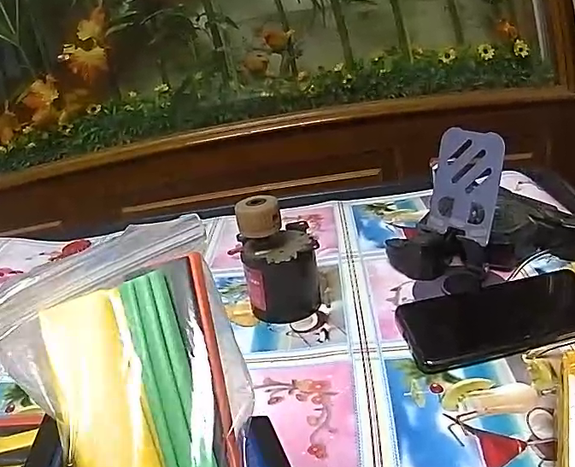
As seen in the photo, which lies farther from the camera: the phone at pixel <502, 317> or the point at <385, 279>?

The point at <385, 279>

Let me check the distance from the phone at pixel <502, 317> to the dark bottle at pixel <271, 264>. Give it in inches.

6.9 inches

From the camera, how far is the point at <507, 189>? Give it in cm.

51.1 centimeters

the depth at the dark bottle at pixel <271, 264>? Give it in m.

0.384 meters

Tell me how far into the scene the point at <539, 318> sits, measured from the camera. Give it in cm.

34.3 centimeters

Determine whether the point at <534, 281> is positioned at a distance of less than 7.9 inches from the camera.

No

